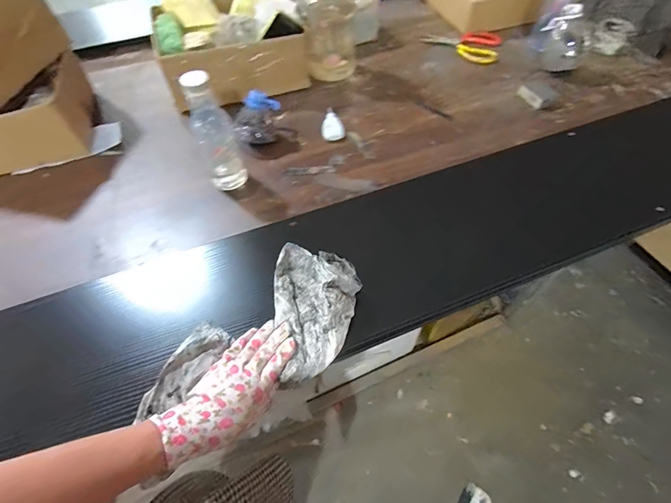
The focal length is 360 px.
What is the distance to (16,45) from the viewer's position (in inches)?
24.80

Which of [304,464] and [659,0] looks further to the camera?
[659,0]

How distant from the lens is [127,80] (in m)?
0.901

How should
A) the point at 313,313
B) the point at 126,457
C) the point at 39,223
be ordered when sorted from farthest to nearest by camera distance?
the point at 39,223 → the point at 313,313 → the point at 126,457

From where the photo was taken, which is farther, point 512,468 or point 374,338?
point 512,468

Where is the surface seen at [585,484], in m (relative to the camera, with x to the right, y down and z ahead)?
(0.750, 0.699, 1.085)

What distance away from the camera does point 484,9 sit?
0.912 metres

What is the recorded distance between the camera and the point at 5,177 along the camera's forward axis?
71.0cm

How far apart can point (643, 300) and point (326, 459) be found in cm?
132.7

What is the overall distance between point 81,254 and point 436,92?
2.586ft

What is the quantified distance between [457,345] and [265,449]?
734mm

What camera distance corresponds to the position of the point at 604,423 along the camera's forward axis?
3.852 ft

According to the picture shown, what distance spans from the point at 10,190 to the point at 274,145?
1.713 ft

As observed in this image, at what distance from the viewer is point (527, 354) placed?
51.64 inches

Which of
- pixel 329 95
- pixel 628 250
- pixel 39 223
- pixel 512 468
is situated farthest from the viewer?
pixel 628 250

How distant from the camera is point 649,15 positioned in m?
1.647

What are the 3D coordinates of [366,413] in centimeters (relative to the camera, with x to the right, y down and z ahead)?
(10.5, 54.7, 122.2)

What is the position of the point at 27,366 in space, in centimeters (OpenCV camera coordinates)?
(-41.8, 15.6, 49.1)

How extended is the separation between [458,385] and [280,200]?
0.941 m

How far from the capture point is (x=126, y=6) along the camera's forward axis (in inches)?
40.73

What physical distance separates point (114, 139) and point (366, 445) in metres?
1.128

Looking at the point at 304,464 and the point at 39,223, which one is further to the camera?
the point at 304,464

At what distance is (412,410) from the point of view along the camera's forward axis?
4.003 feet
